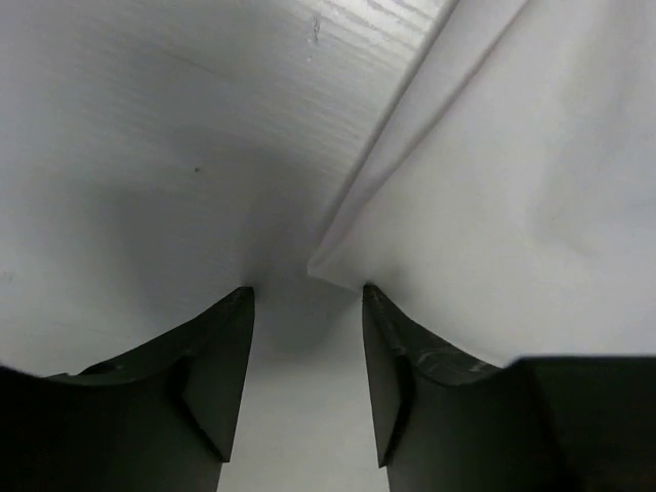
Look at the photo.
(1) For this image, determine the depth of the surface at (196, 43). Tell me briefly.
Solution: From the viewpoint of this photo, the surface at (196, 43) is 0.107 metres away.
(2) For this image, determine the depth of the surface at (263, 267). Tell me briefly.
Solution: From the viewpoint of this photo, the surface at (263, 267) is 0.146 metres away.
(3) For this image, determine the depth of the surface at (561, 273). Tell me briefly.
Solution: From the viewpoint of this photo, the surface at (561, 273) is 0.171 metres away.
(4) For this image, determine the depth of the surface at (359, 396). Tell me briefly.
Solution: From the viewpoint of this photo, the surface at (359, 396) is 0.191 metres away.
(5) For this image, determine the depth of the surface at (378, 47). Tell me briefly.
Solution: From the viewpoint of this photo, the surface at (378, 47) is 0.114 metres away.
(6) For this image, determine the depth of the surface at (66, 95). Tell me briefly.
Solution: From the viewpoint of this photo, the surface at (66, 95) is 0.109 metres away.
